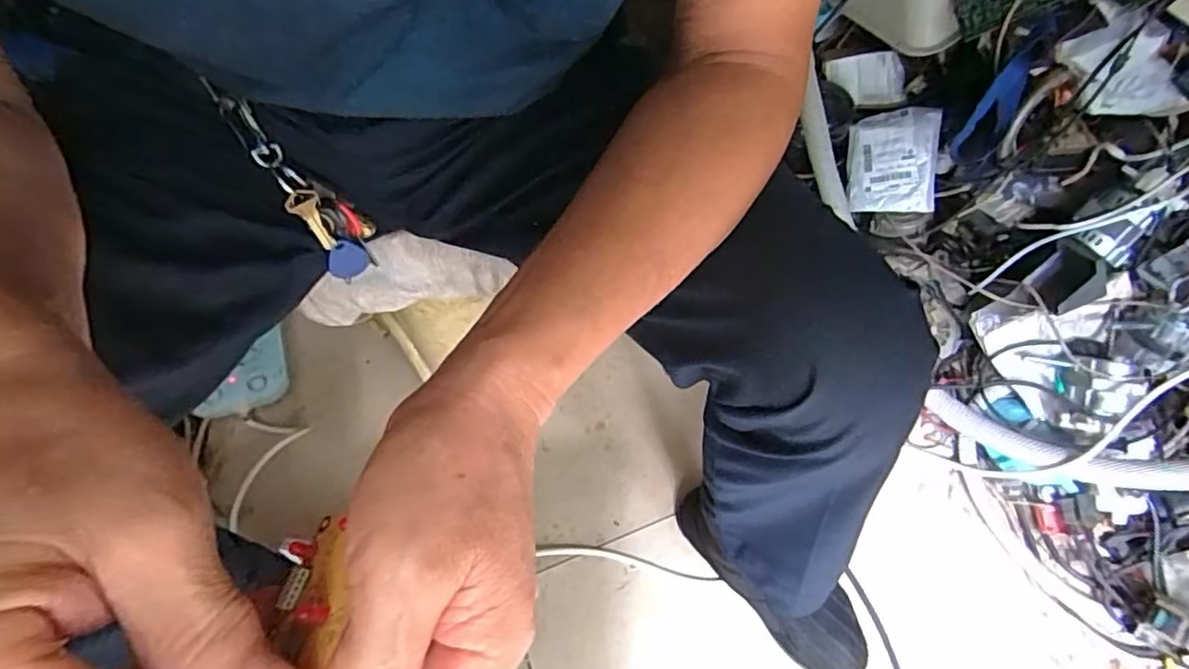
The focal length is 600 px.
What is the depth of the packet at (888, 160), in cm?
88.7
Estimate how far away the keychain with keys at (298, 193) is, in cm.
43.7
